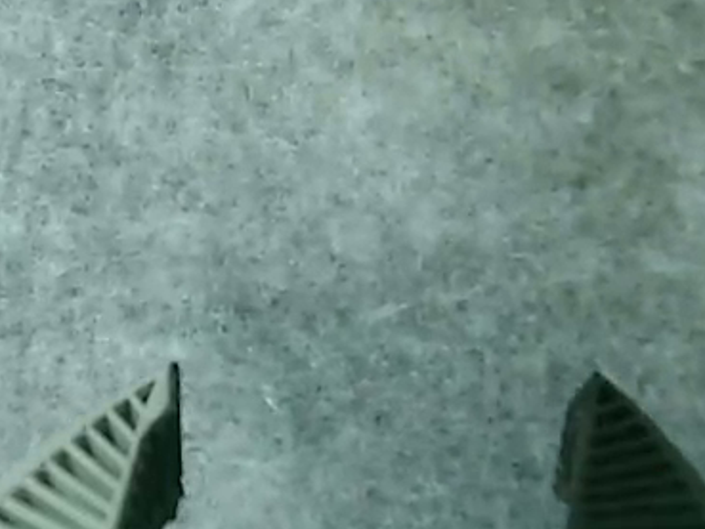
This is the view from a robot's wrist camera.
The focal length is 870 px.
Q1. Point (83,365) to point (524,442), how far (cm)? Digits only.
A1. 6.7

Q2. Point (362,424) to point (681,291), how far (cm)? Digits only.
A2. 5.1

Q3. Point (518,218) to point (136,465), how far (cm)? Digits only.
A3. 6.8

Q4. How much distance separates the camera from point (524,442) (cm)? Digits only.
A4. 13.1

